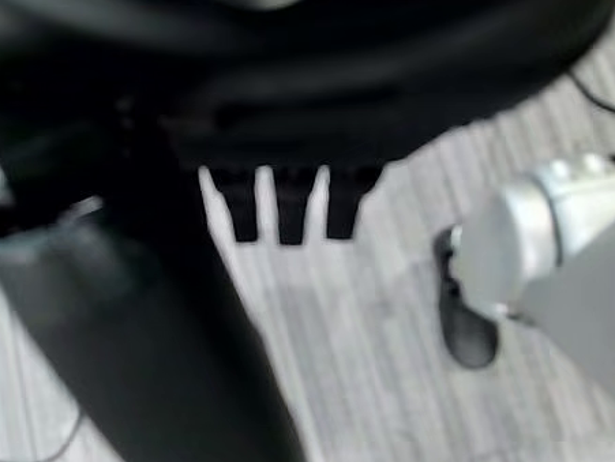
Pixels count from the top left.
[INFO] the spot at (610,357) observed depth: 16 cm
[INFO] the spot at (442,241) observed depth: 60 cm
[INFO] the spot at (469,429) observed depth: 58 cm
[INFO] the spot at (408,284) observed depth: 61 cm
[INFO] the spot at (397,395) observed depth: 60 cm
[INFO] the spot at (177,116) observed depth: 7 cm
